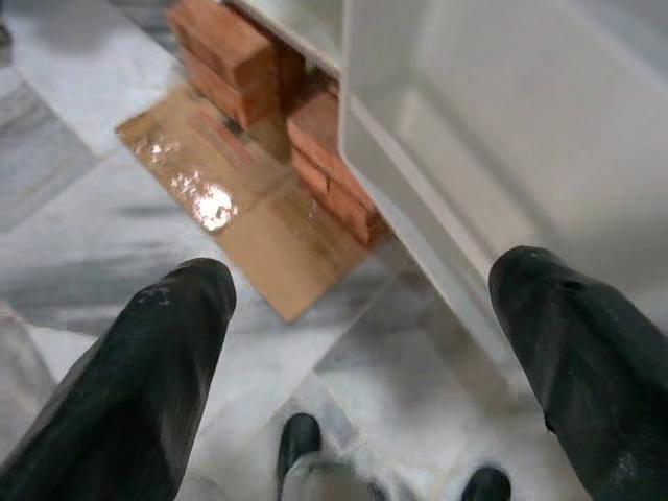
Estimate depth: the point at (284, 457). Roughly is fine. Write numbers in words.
twenty-five inches
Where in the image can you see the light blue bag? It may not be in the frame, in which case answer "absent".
absent
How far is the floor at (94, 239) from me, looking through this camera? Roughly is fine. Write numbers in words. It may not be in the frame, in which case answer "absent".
thirty-one inches
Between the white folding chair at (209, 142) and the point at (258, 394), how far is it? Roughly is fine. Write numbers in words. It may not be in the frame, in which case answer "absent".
absent
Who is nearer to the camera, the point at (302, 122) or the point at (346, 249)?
the point at (302, 122)
